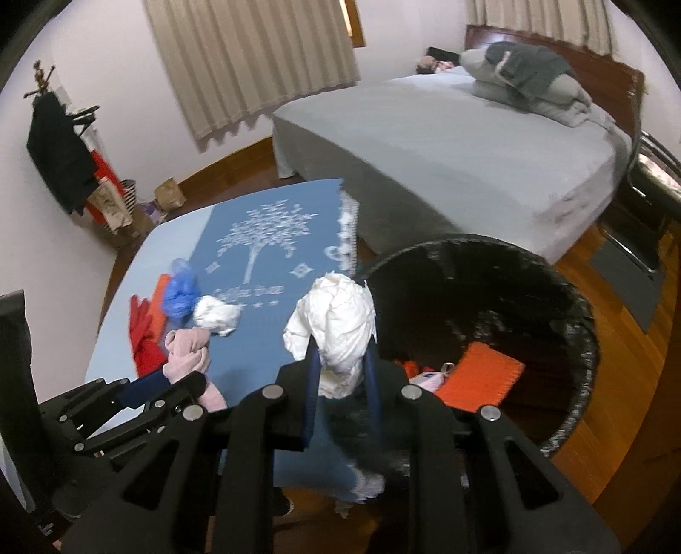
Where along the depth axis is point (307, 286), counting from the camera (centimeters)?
Approximately 37.5cm.

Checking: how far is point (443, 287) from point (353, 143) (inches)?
Approximately 26.4in.

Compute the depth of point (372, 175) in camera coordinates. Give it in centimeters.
Approximately 73.5cm.

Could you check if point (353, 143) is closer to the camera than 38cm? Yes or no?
No.

